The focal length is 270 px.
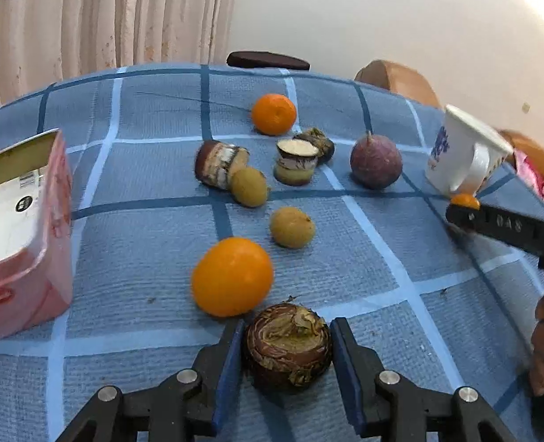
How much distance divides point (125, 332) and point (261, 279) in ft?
0.241

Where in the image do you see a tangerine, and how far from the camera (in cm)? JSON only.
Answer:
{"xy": [274, 114], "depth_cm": 27.5}

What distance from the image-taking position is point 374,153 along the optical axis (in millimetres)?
222

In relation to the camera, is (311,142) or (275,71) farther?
(275,71)

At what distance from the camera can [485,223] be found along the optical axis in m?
0.146

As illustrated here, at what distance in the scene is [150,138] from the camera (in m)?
0.256

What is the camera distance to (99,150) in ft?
0.737

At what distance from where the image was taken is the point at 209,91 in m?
0.290

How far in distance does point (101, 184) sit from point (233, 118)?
166mm

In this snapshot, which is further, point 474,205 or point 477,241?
point 477,241

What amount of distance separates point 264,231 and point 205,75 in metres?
0.226

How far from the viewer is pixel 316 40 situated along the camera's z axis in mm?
2007

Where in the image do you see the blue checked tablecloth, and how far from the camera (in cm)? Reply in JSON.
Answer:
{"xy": [150, 171], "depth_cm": 21.3}

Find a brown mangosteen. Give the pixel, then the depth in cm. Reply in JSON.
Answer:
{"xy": [288, 351], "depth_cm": 9.5}

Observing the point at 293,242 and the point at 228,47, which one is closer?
the point at 293,242

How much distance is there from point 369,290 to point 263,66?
6.403 ft

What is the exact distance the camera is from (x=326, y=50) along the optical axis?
2.049 m

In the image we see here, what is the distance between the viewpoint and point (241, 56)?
1742 millimetres

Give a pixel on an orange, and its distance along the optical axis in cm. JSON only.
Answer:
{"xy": [232, 276], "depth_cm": 11.4}

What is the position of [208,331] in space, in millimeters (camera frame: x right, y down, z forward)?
(-31, 53, 122)

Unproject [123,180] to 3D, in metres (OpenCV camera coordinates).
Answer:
(-0.122, -0.037, 0.199)

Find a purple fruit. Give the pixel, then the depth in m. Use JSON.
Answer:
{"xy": [376, 161], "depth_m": 0.223}

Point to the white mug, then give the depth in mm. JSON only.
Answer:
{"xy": [467, 156], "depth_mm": 235}
